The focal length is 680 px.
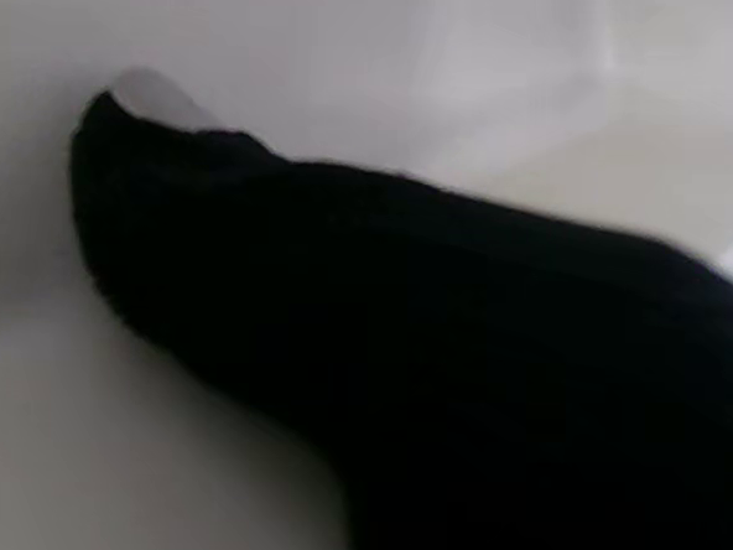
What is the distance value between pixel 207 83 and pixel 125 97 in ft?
0.06

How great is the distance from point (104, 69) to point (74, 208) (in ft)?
0.09

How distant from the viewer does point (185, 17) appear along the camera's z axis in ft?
0.42

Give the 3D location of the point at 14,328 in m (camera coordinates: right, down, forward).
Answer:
(-0.064, 0.010, 0.116)

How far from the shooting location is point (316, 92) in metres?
0.16

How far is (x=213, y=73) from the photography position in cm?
13.6

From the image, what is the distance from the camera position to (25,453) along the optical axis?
100mm

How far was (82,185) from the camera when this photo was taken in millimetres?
117

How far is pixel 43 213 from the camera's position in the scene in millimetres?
118

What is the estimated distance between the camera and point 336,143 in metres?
0.16

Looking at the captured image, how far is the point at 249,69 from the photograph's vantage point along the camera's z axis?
142 millimetres

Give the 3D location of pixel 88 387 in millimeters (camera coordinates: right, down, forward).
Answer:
(-47, 19, 112)

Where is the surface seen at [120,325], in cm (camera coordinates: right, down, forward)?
(-4.6, 0.9, 12.3)

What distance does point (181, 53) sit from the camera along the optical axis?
13.1 cm
